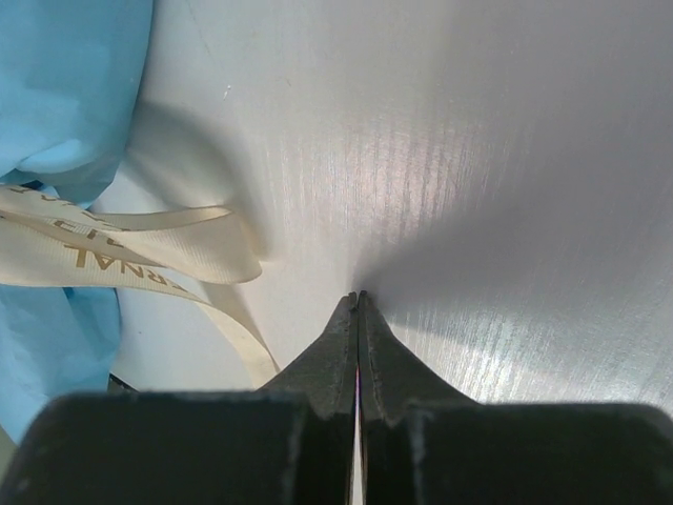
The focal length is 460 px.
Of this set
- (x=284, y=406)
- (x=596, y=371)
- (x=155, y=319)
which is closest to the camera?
(x=284, y=406)

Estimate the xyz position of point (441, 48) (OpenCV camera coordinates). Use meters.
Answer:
(0.022, -0.043, 0.094)

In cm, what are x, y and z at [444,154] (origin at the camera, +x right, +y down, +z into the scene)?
(2.6, -2.3, 10.7)

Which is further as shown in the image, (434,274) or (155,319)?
(155,319)

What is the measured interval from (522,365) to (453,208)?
0.167 ft

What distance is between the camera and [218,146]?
15.1 cm

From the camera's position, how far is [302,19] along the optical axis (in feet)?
0.361

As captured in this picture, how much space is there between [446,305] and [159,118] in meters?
0.117

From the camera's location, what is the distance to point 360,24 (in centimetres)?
10.2

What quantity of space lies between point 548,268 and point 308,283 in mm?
83

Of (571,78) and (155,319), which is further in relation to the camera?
(155,319)

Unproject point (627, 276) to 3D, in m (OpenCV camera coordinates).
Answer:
(0.064, 0.005, 0.096)

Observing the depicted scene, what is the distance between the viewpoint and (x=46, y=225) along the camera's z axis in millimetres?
156

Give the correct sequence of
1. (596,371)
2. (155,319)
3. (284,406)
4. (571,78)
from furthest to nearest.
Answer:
(155,319)
(596,371)
(571,78)
(284,406)

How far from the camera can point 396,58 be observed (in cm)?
10.1

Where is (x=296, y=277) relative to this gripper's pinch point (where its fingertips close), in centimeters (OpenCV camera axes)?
(-2.2, -0.8, 1.5)

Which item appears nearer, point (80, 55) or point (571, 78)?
point (571, 78)

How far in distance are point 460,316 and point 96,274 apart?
0.408 ft

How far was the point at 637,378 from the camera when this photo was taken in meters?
0.107

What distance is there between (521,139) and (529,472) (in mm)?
81

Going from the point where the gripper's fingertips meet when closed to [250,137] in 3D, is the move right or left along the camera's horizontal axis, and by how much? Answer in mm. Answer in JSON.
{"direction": "left", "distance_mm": 34}

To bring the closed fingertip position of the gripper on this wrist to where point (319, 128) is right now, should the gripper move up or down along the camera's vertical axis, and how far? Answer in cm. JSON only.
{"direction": "up", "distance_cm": 5.1}

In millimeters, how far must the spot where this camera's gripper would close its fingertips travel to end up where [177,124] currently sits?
87

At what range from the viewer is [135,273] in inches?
6.65

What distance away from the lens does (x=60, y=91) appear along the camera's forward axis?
0.439ft

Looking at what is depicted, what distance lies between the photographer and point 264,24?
117 millimetres

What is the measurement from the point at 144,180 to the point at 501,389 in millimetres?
155
